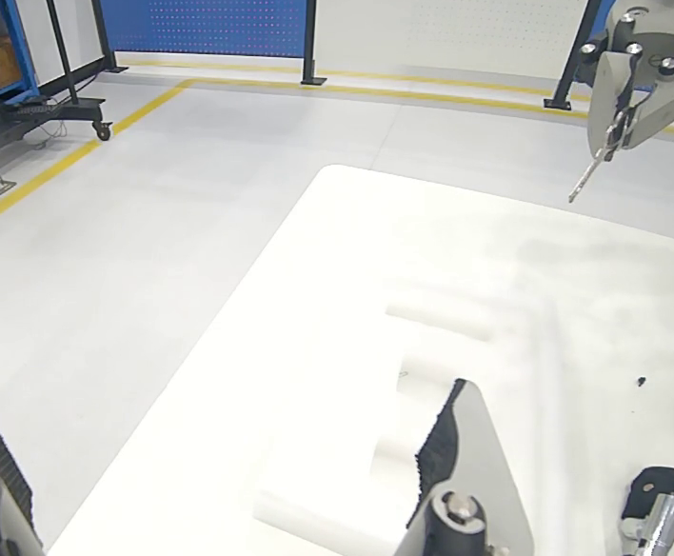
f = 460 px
the spot at column 9, row 387 z distance from camera ... 103cm
sensor-to-spot at column 30, row 153 distance ... 225cm
measured depth of the spot at column 64, row 225 ... 171cm
the spot at column 483, row 62 depth ... 308cm
